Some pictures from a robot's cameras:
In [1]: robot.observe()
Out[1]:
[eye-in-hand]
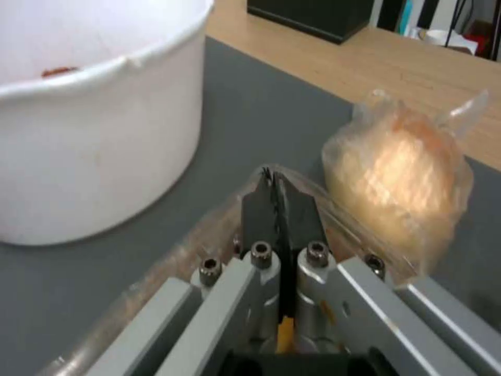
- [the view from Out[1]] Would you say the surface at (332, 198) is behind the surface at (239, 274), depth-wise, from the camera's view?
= Yes
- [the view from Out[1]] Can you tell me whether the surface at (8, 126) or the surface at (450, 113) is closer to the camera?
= surface at (8, 126)
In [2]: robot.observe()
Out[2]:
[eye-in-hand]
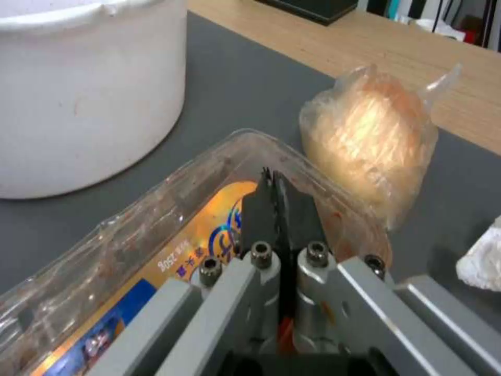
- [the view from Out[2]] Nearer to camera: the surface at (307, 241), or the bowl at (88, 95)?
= surface at (307, 241)
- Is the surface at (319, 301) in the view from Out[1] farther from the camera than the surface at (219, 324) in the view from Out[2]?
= Yes
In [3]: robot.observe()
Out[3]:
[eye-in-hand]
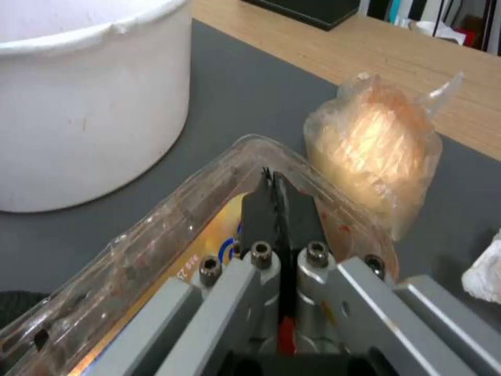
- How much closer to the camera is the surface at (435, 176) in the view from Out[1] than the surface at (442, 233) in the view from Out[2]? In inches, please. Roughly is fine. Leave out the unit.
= 1
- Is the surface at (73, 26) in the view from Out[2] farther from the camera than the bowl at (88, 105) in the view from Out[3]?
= No
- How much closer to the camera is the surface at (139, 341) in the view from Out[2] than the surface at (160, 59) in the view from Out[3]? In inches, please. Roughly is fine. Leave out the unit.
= 4
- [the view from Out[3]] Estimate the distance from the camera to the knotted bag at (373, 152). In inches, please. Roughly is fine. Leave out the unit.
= 6
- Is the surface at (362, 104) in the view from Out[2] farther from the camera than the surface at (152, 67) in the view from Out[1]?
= Yes
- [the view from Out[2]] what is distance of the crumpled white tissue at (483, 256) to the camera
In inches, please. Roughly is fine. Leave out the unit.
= 5
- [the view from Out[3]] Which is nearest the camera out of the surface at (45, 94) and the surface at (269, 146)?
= surface at (45, 94)
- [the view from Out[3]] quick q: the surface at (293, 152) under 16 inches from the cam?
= Yes
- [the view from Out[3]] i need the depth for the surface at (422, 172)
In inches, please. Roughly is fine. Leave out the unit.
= 6
